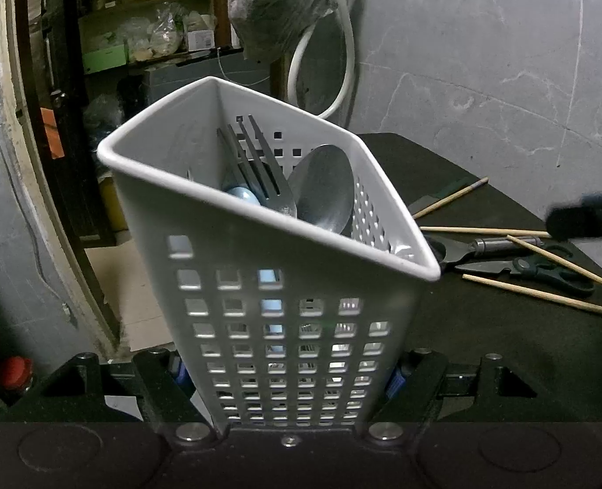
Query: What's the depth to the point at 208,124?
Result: roughly 0.143m
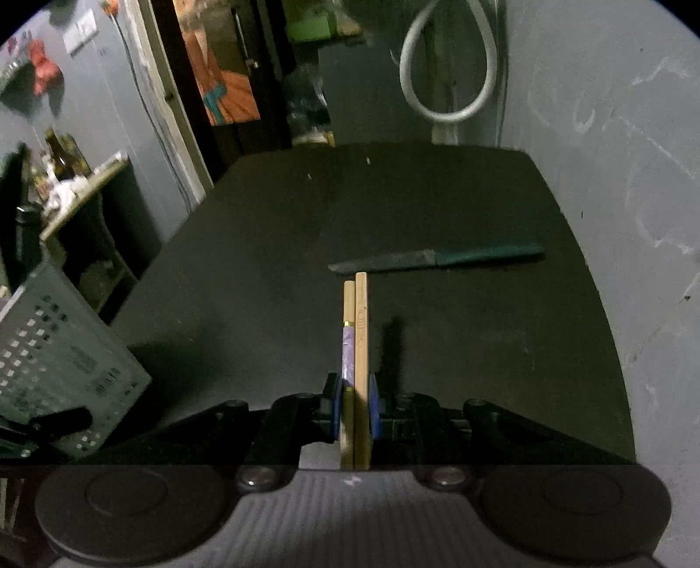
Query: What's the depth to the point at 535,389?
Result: roughly 0.190m
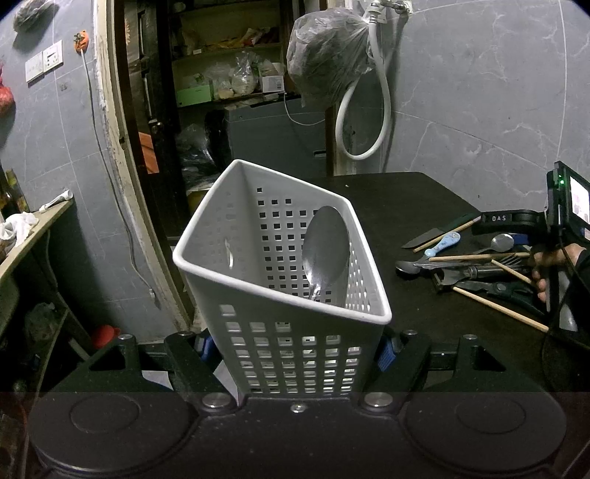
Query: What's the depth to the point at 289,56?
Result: roughly 0.590m
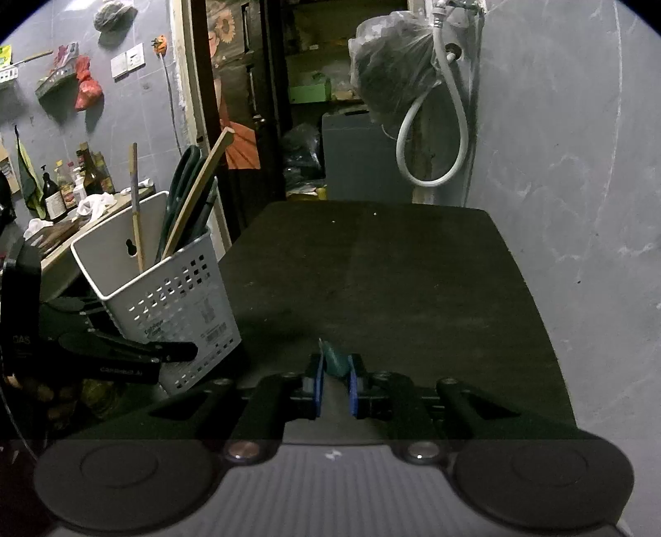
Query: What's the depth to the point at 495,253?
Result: roughly 0.457m
